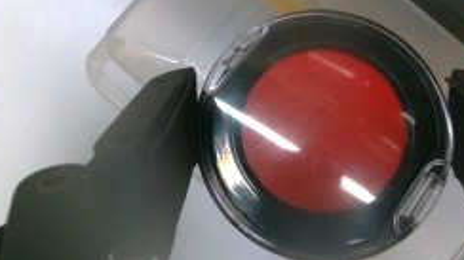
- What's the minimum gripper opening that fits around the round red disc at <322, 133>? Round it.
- 0.03 m
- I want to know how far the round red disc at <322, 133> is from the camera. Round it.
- 0.09 m
